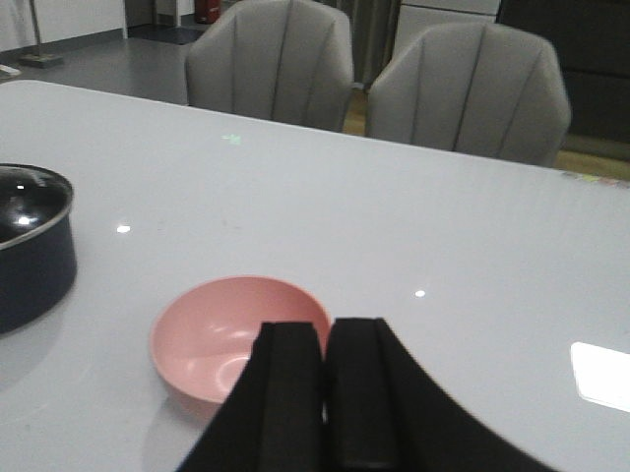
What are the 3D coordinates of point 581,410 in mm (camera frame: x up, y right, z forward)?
(-151, 218, 396)

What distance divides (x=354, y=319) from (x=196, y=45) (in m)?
1.352

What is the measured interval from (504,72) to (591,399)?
0.971m

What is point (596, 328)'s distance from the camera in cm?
48.6

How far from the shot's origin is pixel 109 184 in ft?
2.191

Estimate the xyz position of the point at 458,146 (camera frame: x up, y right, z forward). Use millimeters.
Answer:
(207, 384, 1282)

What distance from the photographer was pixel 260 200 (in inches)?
26.08

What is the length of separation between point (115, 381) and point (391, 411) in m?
0.352

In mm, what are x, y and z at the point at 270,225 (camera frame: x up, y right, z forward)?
(-1, -53, 608)

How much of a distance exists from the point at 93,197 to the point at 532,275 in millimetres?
549

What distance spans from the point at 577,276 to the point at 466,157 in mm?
344

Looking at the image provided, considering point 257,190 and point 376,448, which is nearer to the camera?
point 376,448

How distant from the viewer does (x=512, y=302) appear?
20.18 inches

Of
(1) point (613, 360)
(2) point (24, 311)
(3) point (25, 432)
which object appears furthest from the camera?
(1) point (613, 360)

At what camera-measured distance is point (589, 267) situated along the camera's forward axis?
58.1 cm

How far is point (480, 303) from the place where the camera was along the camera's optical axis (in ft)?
1.662

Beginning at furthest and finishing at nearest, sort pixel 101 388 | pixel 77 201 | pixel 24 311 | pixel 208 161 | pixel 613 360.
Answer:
1. pixel 208 161
2. pixel 77 201
3. pixel 613 360
4. pixel 24 311
5. pixel 101 388

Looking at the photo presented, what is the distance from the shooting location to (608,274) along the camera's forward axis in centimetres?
57.2

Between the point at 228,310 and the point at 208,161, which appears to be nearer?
the point at 228,310

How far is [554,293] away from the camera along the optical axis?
0.533 meters

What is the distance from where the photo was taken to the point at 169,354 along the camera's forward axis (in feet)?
1.216

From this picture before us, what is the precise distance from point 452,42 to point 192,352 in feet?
3.619

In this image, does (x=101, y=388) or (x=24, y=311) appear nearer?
(x=101, y=388)
